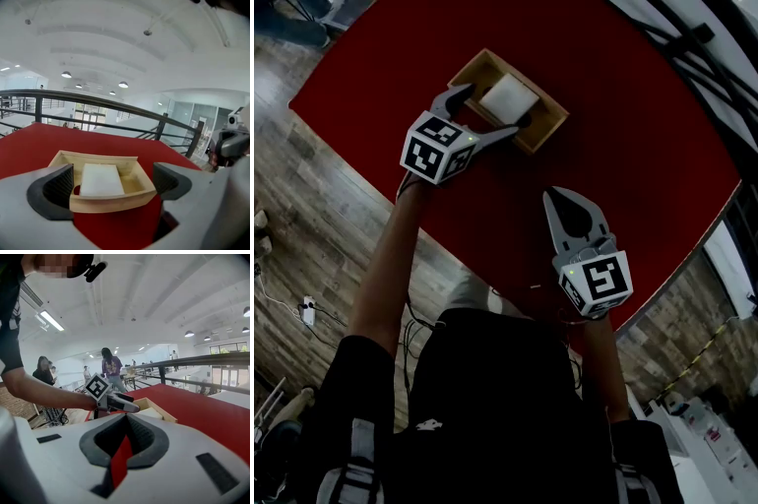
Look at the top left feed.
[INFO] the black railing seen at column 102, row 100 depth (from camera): 0.64 m
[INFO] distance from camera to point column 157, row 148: 0.58 m
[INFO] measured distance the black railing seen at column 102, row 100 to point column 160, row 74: 3.76 m
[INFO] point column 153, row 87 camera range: 3.55 m
